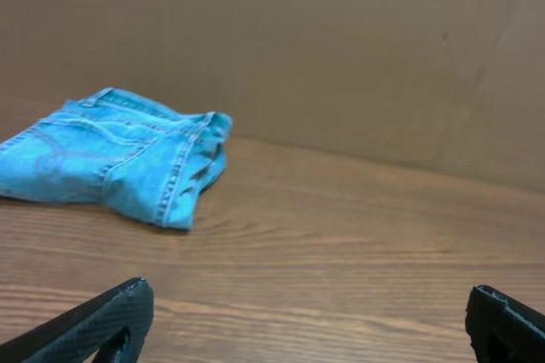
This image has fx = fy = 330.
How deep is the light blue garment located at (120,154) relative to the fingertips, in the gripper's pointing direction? Still 0.277 m.
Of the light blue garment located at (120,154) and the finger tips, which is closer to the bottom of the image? The finger tips are nearer the bottom of the image than the light blue garment located at (120,154).
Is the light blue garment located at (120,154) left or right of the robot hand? Left for the light blue garment located at (120,154).
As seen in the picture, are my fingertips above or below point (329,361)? The fingertips appear above point (329,361) in the picture.
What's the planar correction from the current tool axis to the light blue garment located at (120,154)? Move 0.218 m left and 0.065 m down.
